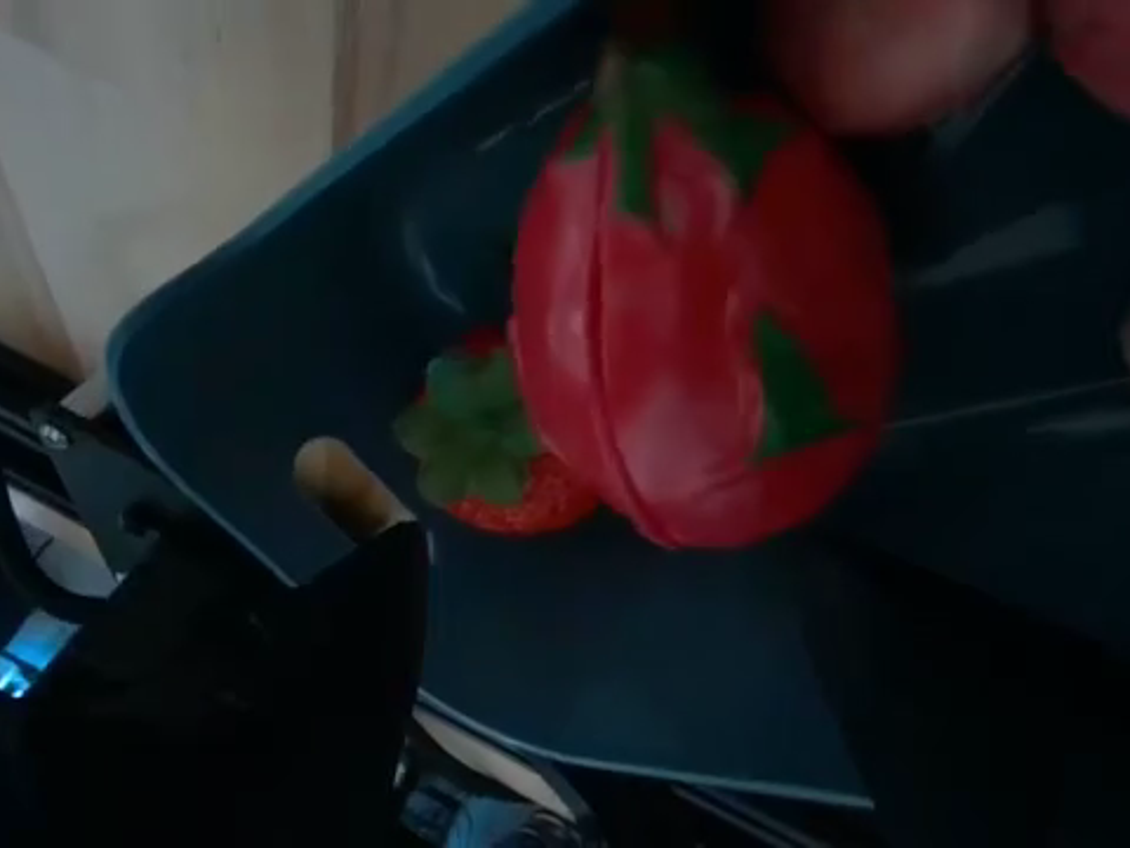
To grasp the big red fruit at (702,307), the gripper must open about 4.7 centimetres.
The direct distance between the big red fruit at (702,307) and the teal tupperware at (253,307) works out to 7.6 centimetres.
Measured from the camera, the farther of the teal tupperware at (253,307) and the big red fruit at (702,307) is the teal tupperware.
Relative to the camera, the small strawberry at (490,460) sits at a depth of 12.0 centimetres.
